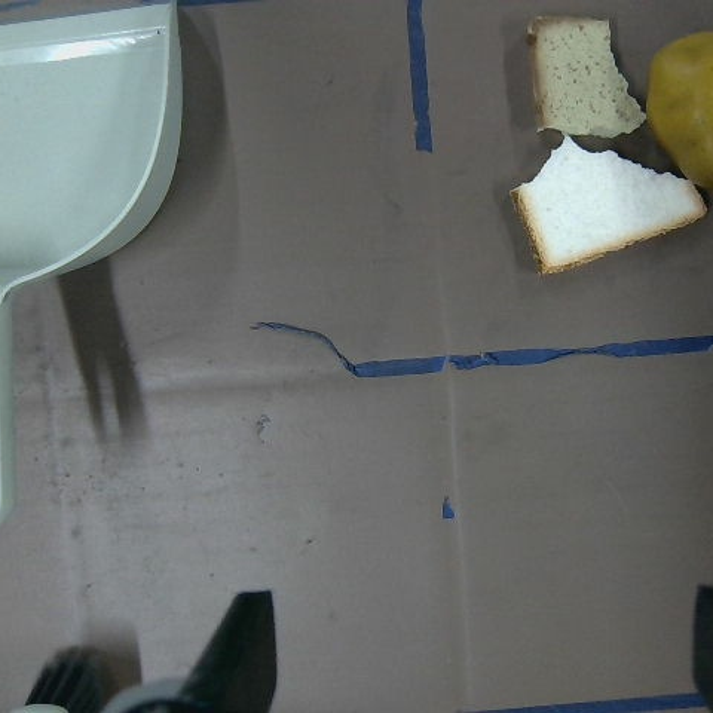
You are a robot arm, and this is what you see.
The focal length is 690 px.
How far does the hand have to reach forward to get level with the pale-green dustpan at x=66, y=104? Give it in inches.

11.3in

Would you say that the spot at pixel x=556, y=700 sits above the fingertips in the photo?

no

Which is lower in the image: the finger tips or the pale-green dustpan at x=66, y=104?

the finger tips

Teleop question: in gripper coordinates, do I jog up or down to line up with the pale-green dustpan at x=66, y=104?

up

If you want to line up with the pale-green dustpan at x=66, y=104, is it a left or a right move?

left

